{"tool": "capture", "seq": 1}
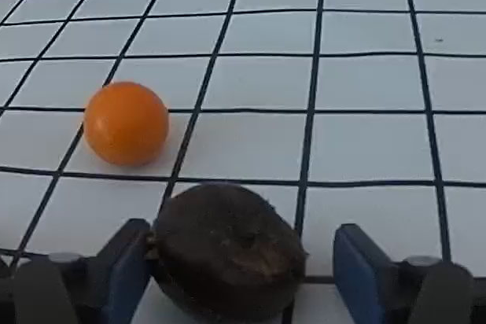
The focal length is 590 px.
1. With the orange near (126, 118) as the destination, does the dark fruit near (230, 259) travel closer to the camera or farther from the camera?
farther
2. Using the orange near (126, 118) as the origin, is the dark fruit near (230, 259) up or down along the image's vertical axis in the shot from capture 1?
down
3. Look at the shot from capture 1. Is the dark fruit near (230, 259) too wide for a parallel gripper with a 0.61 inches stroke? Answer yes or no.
yes
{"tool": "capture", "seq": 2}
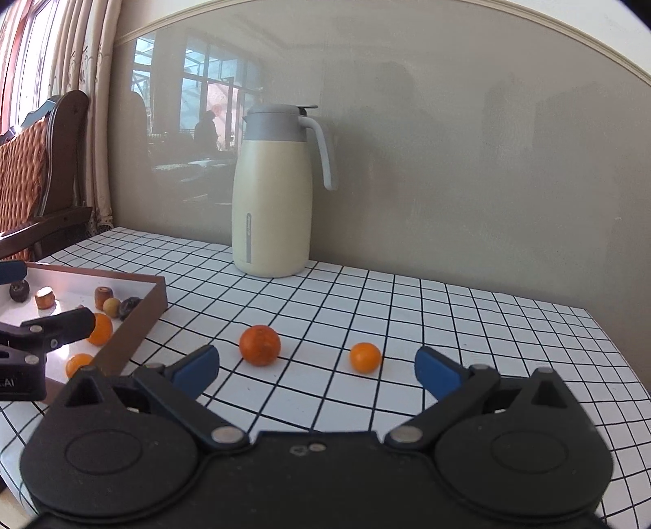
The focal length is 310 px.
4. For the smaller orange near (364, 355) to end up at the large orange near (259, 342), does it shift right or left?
left
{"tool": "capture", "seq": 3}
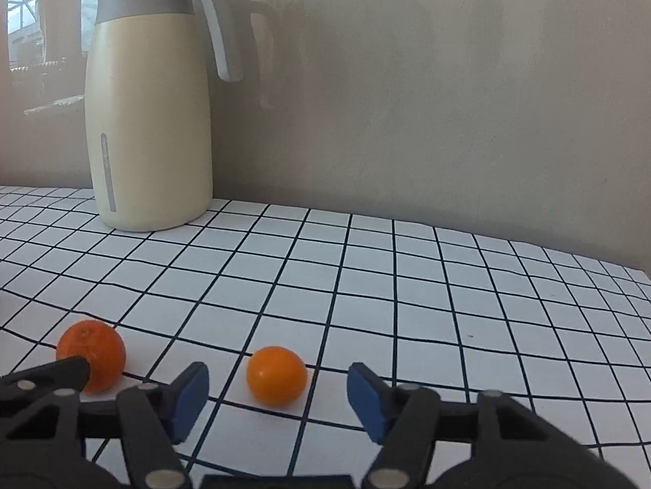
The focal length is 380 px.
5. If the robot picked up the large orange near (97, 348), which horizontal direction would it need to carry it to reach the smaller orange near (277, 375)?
right
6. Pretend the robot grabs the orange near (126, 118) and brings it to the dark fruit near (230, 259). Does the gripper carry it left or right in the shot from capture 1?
right
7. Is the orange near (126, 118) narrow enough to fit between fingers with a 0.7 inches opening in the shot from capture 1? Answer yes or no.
no
